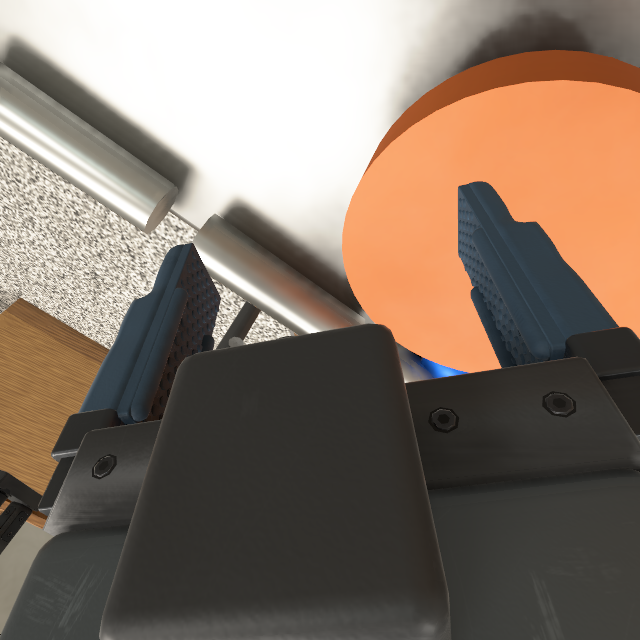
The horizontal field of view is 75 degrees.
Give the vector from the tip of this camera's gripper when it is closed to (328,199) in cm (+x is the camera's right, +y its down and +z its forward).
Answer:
(0.6, -9.9, 28.2)

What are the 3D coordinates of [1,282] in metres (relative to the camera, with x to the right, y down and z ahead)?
(-1.930, -0.227, 2.523)

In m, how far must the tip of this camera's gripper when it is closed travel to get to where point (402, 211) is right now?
0.144

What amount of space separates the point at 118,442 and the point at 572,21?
0.369m

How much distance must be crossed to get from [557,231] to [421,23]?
18.7 centimetres

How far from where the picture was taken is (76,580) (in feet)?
0.201

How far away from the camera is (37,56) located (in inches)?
16.73

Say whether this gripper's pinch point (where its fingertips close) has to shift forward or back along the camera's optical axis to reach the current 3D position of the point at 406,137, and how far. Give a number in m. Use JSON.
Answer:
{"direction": "forward", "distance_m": 0.091}

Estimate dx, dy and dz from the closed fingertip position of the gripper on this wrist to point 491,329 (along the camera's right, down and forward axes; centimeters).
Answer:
(4.7, 3.0, -3.4)

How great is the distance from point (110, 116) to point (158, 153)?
5.9 cm

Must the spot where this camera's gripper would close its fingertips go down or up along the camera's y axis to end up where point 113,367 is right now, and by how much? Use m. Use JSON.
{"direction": "down", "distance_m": 0.040}

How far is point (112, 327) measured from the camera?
8.175ft

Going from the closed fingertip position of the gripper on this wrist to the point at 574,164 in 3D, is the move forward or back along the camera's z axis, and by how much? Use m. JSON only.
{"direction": "forward", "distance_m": 0.074}

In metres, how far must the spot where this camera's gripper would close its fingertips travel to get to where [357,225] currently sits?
0.152

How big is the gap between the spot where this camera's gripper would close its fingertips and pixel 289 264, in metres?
0.369

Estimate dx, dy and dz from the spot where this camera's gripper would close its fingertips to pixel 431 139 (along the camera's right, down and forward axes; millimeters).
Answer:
(62, -78, 87)

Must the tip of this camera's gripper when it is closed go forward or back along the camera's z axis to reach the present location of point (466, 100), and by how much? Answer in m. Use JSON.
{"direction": "forward", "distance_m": 0.068}

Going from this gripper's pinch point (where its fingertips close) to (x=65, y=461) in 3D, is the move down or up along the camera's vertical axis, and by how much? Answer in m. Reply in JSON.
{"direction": "down", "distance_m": 0.059}

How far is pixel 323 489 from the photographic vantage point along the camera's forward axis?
41 mm

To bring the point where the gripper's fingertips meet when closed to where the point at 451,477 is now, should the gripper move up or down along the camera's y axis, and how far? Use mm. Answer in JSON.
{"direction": "down", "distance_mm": 50}
